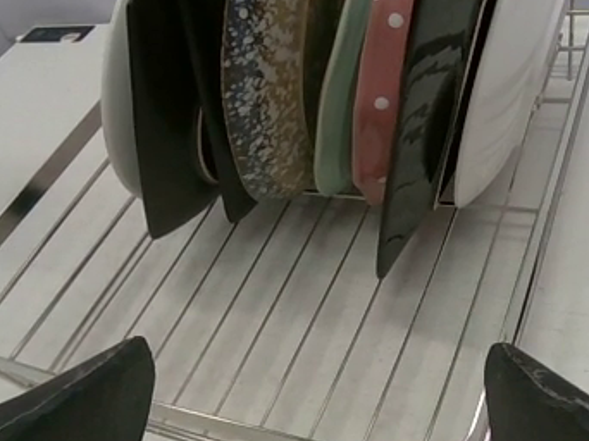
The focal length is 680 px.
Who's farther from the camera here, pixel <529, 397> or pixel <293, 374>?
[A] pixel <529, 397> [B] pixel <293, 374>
B
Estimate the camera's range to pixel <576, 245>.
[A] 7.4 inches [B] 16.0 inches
B
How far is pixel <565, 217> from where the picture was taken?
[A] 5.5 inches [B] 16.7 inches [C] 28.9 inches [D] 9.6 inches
B
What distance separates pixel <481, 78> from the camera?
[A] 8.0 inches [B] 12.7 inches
B
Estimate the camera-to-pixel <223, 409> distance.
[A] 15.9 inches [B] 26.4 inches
A
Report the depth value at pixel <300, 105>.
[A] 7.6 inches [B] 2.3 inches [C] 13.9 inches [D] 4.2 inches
C
